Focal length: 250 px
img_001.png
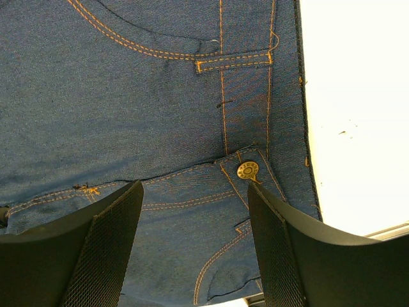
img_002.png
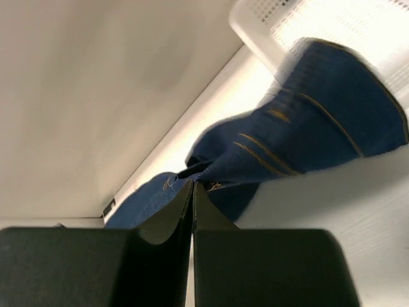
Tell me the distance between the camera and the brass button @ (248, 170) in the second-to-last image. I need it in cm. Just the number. 23.0
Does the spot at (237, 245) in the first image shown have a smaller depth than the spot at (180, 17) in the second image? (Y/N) Y.
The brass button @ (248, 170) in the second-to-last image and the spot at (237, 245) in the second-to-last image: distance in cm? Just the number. 10.2
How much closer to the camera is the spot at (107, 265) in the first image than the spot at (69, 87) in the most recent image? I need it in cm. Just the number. 46.8
